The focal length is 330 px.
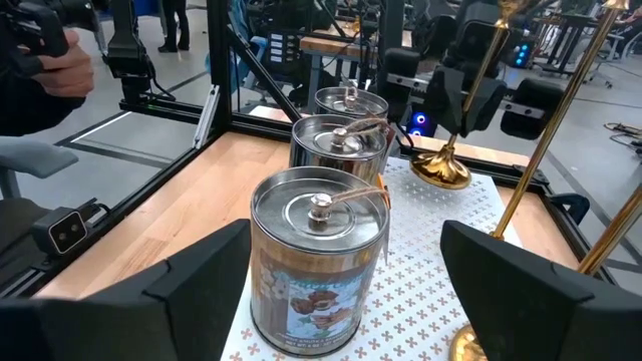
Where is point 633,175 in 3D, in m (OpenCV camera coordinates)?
(2.645, -0.026, 2.720)

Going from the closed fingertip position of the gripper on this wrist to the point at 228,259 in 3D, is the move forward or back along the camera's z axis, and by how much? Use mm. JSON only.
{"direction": "back", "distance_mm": 24}

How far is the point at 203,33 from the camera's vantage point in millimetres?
5200

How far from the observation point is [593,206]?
7.489ft

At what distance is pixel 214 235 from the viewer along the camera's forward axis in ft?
0.30

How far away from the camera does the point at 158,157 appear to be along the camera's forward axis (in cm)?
213.8

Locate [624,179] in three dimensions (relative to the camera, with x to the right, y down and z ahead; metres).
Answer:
(2.508, 0.008, 2.653)

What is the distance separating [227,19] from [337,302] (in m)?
0.65

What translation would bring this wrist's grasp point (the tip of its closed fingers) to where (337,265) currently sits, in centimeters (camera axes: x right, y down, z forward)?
(-0.2, 2.2, 4.5)

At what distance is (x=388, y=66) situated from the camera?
1.208 ft

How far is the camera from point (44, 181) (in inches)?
71.55

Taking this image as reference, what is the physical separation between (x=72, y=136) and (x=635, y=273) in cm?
356.1

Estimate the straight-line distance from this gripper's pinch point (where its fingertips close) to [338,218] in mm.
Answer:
66

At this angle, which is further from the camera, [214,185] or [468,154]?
[468,154]

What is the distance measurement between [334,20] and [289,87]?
524 millimetres

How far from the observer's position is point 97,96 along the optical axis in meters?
2.85

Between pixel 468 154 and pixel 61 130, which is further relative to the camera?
pixel 61 130

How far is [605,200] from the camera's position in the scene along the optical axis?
7.744 feet

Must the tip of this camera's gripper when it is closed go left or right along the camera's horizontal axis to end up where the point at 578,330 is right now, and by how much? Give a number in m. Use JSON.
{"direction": "right", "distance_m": 0.036}

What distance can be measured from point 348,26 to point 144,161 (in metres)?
1.56

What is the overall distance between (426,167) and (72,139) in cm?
260.5

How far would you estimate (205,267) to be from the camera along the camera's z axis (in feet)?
0.24

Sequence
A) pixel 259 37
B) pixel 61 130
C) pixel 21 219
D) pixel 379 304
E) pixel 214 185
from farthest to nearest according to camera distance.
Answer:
pixel 61 130 → pixel 259 37 → pixel 21 219 → pixel 214 185 → pixel 379 304

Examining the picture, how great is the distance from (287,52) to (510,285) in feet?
6.83

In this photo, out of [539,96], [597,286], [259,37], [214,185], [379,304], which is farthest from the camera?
[259,37]

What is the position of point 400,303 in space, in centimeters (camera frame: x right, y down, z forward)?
(5.9, 9.0, 23.6)

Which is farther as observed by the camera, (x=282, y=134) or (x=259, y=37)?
(x=259, y=37)
